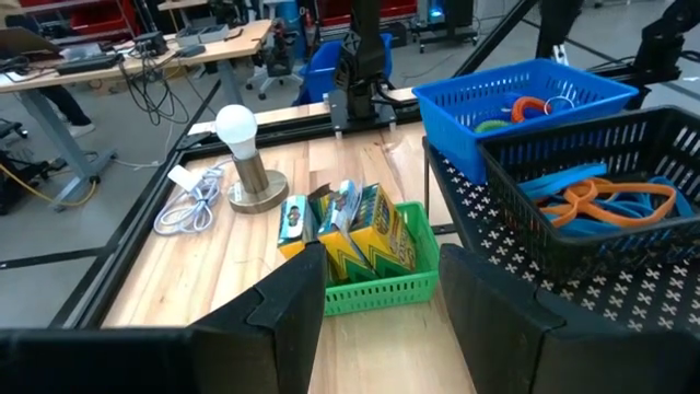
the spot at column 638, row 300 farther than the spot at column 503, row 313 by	13.9 centimetres
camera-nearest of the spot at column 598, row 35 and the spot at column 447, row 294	the spot at column 447, row 294
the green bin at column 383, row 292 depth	36.1 centimetres
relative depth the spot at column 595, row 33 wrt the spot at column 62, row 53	152.2 centimetres
